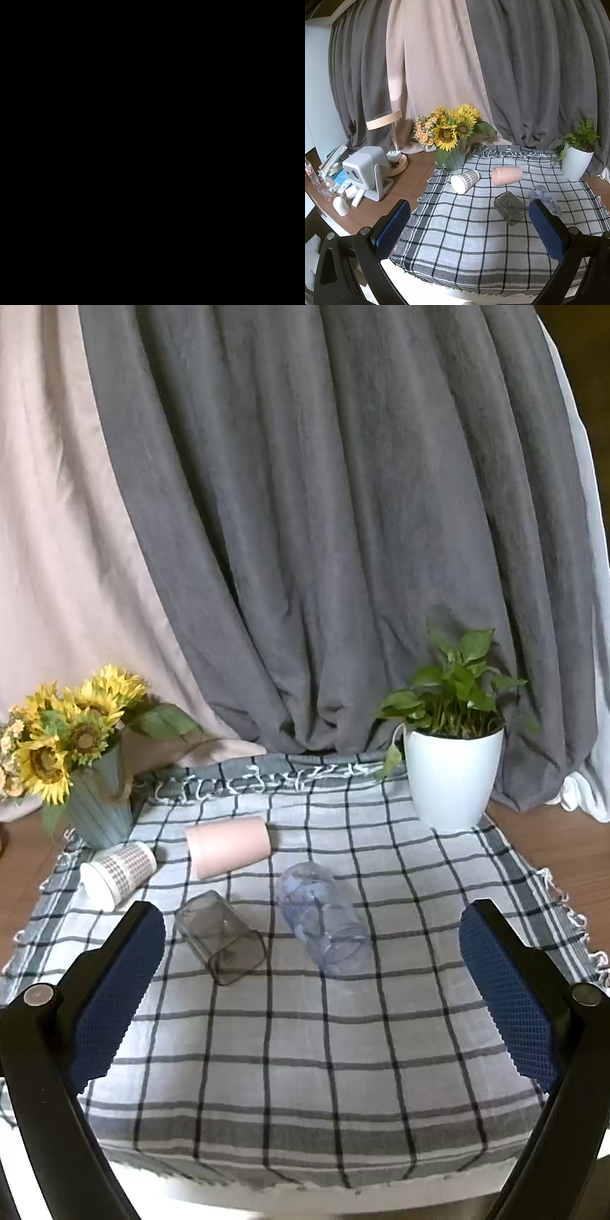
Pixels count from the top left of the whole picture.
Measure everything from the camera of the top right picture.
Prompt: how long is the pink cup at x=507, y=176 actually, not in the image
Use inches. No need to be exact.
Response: 5

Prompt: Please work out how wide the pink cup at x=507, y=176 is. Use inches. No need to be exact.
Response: 3

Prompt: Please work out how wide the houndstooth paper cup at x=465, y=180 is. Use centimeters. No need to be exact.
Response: 6

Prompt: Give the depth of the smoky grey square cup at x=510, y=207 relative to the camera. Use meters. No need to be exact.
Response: 0.44

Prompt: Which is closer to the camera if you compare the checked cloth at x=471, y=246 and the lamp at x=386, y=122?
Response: checked cloth

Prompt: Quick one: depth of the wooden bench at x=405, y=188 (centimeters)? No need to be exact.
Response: 56

